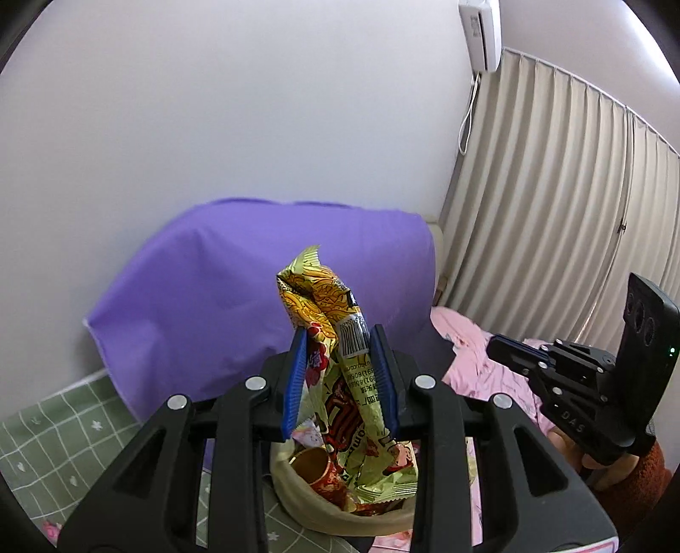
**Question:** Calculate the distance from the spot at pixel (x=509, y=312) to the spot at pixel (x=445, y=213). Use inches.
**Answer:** 35.5 inches

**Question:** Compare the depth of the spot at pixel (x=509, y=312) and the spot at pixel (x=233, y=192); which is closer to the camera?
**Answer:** the spot at pixel (x=233, y=192)

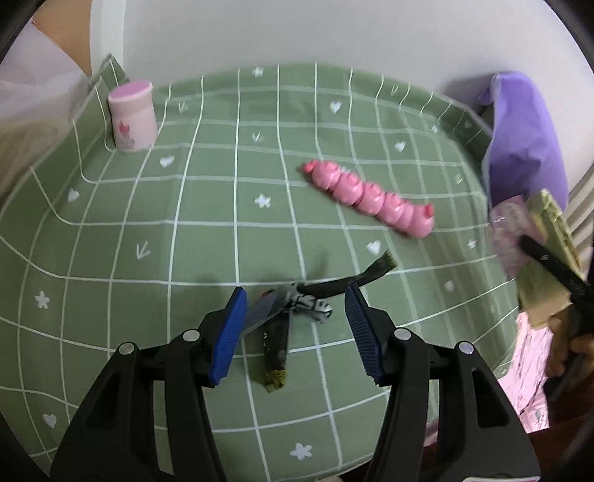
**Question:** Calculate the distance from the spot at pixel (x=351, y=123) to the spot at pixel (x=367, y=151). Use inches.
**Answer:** 1.7 inches

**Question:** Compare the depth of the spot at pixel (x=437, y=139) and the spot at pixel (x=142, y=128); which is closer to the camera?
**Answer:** the spot at pixel (x=142, y=128)

